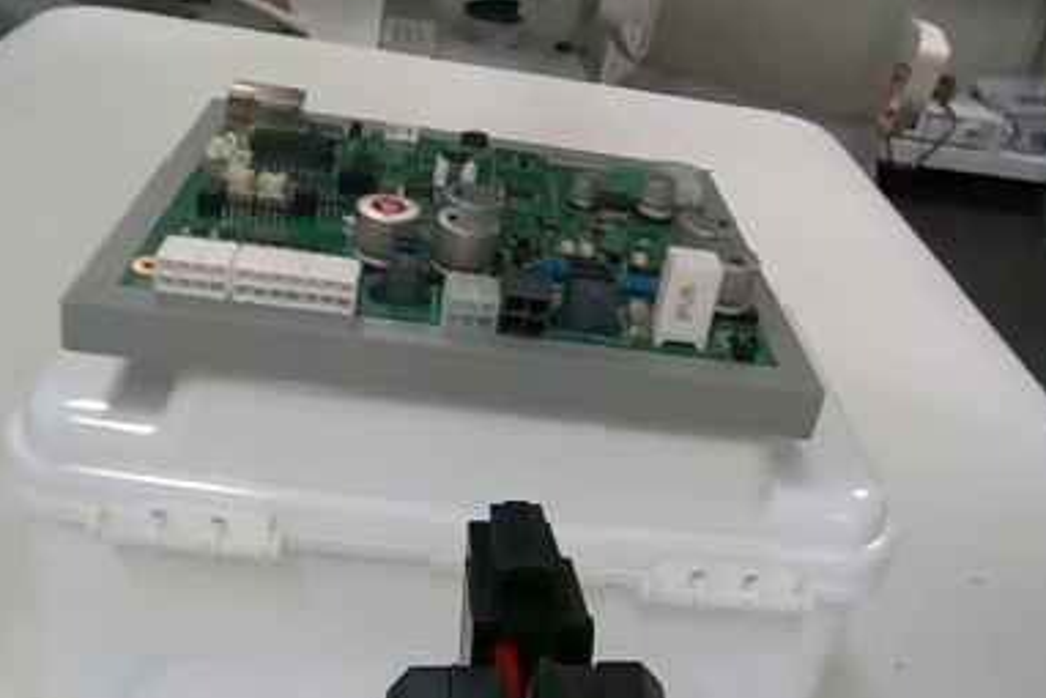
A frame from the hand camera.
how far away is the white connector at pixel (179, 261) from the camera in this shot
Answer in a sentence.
The depth at the white connector at pixel (179, 261) is 0.271 m.
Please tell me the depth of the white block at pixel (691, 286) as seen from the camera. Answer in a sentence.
The photo places the white block at pixel (691, 286) at a depth of 0.283 m.
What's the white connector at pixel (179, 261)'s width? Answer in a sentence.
The breadth of the white connector at pixel (179, 261) is about 0.018 m.
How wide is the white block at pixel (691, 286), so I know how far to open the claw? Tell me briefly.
The white block at pixel (691, 286) is roughly 0.016 m across.
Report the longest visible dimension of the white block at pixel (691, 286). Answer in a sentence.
The length of the white block at pixel (691, 286) is about 0.025 m.
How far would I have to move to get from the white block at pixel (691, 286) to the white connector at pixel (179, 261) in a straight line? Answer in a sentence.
Measured point to point, the white block at pixel (691, 286) and the white connector at pixel (179, 261) are 0.131 m apart.
